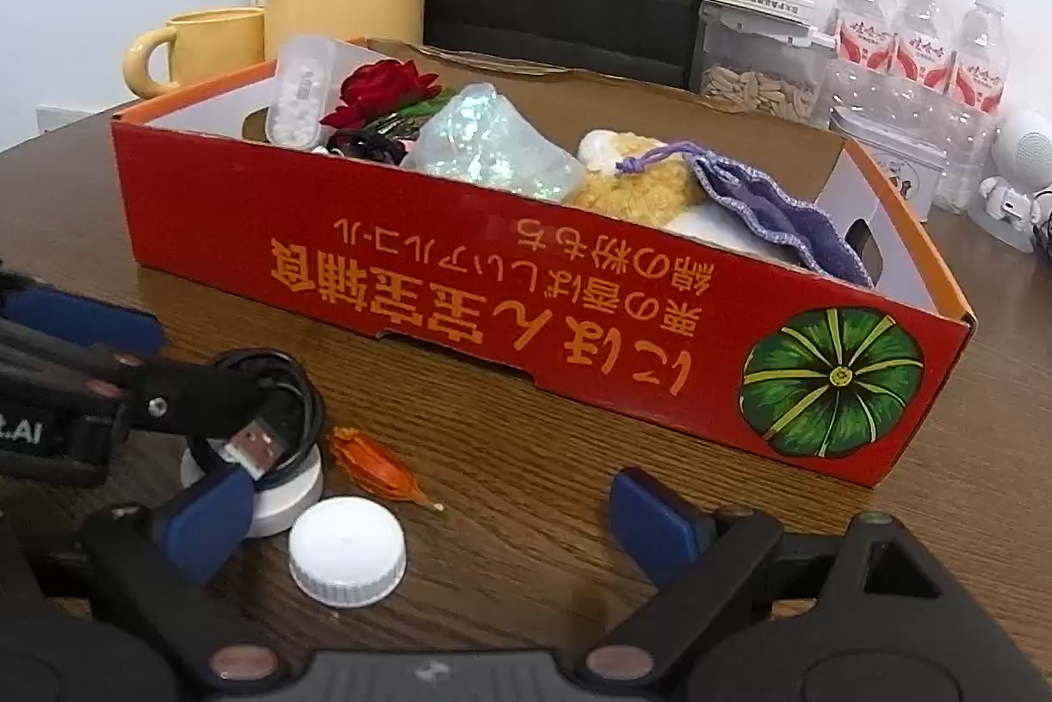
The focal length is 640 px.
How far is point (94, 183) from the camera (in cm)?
36.4
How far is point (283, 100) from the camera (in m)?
0.323
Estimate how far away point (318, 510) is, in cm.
15.9
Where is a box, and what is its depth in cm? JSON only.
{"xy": [761, 357], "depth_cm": 17.5}
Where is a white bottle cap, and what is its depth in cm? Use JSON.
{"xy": [345, 543], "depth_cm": 15.1}
